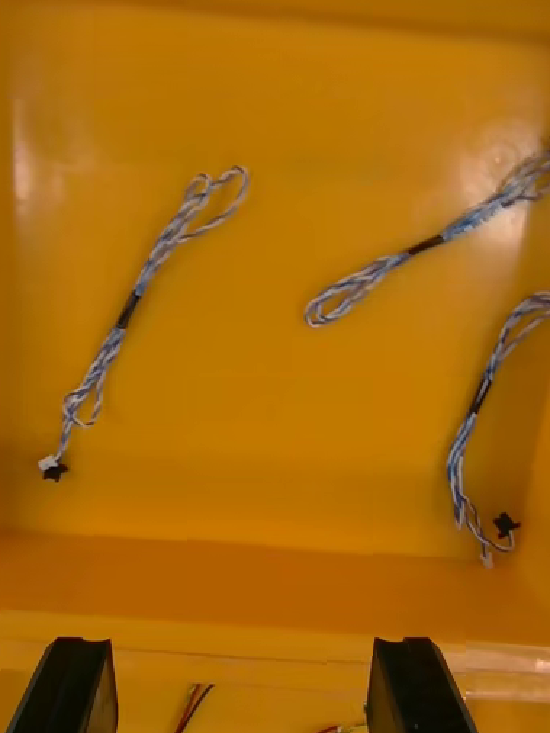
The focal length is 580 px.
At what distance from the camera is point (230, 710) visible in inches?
13.16

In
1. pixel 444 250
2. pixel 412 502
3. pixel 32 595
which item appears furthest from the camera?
pixel 412 502

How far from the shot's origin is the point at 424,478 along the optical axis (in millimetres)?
316

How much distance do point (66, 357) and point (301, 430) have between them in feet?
0.419

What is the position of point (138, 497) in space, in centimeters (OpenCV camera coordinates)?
(-7.4, 7.1, 30.5)

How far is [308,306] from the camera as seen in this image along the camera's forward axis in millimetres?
291

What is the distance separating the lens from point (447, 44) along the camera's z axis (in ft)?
0.904

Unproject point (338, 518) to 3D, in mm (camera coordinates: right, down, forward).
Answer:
(35, 84, 317)

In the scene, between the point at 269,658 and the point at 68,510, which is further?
the point at 68,510

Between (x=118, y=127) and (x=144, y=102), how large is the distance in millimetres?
17

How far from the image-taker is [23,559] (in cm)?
28.3

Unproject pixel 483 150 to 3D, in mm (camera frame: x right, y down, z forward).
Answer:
(102, -105, 285)

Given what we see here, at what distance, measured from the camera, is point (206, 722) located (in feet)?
1.098

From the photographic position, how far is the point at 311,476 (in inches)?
12.25

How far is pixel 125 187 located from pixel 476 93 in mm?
175

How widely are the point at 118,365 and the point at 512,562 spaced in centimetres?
24.2

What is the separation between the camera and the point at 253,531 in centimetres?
31.5

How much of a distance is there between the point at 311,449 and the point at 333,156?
5.87 inches

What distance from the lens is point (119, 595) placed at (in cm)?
26.6

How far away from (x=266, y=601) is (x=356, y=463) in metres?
0.086

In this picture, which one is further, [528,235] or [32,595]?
[528,235]

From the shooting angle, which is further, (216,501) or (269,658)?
(216,501)

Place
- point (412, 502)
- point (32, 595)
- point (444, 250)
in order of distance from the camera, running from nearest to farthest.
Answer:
point (32, 595)
point (444, 250)
point (412, 502)
